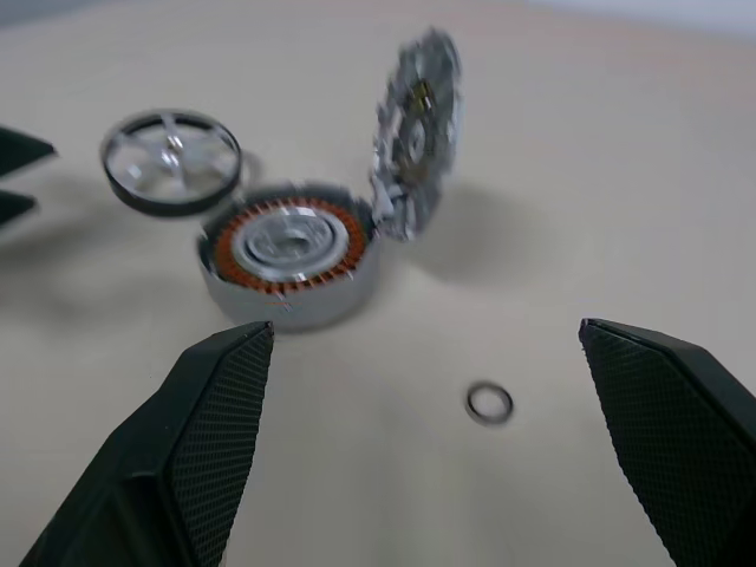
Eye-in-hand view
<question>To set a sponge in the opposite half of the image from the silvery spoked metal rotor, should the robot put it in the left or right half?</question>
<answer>right</answer>
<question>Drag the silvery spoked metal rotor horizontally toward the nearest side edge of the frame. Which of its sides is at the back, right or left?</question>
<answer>right</answer>
